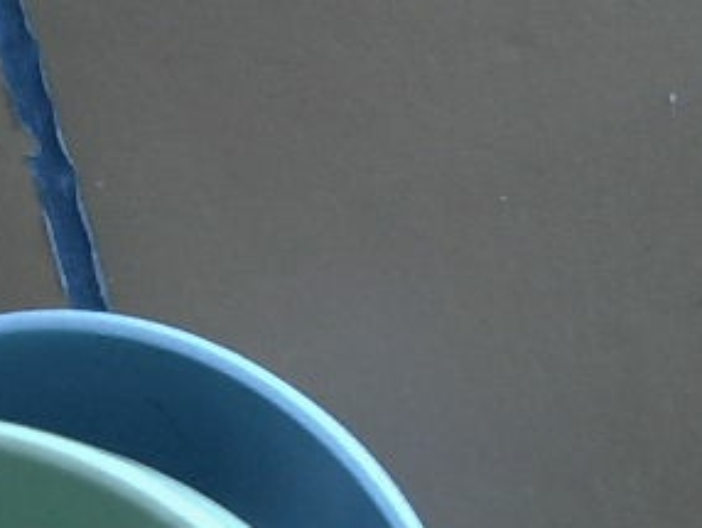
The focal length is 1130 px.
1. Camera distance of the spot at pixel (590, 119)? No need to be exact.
22 centimetres
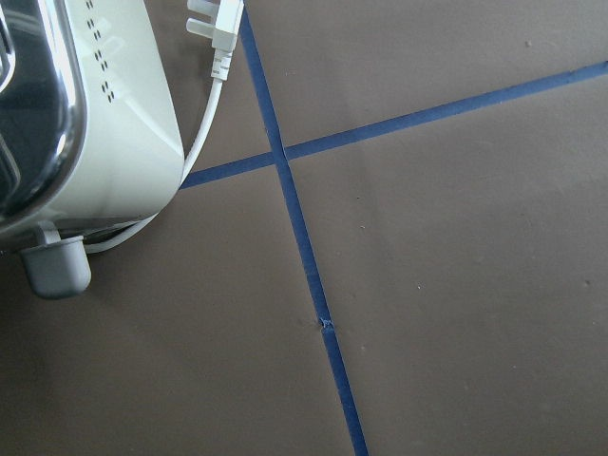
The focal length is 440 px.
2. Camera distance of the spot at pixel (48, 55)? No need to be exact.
15 centimetres
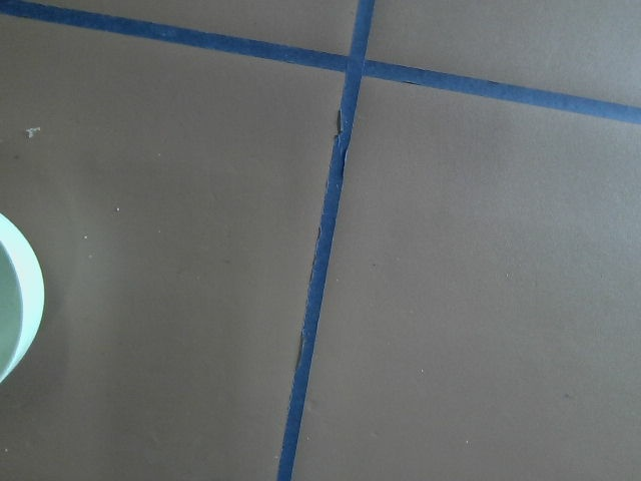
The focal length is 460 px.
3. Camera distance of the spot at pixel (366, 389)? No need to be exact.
32 centimetres
